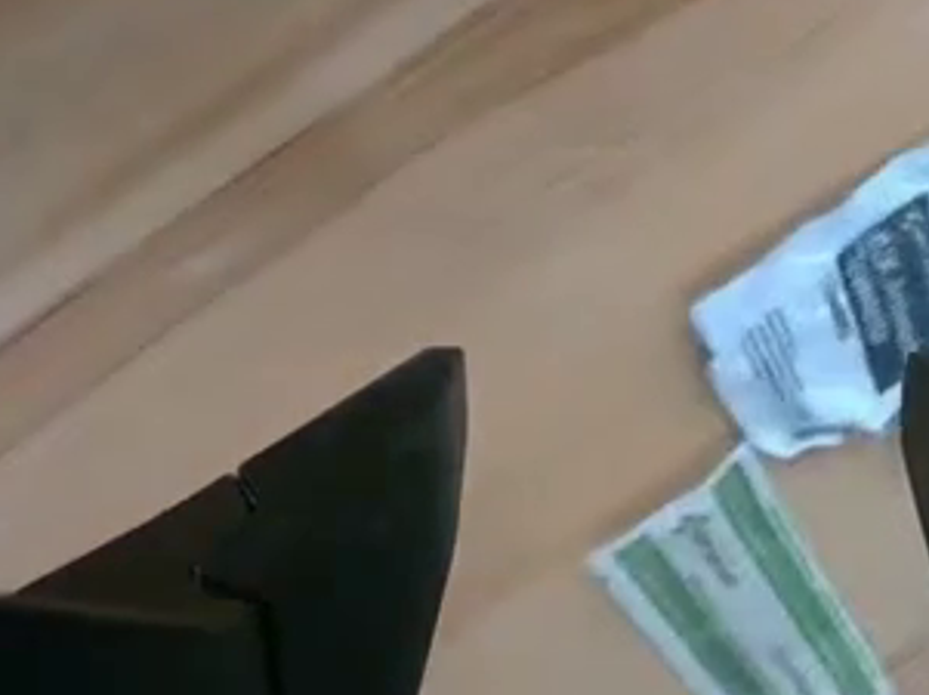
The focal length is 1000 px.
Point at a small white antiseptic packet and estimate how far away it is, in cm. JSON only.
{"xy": [711, 572], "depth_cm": 18.6}
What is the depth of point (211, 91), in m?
0.116
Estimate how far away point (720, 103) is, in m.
0.143
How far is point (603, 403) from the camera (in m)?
0.160
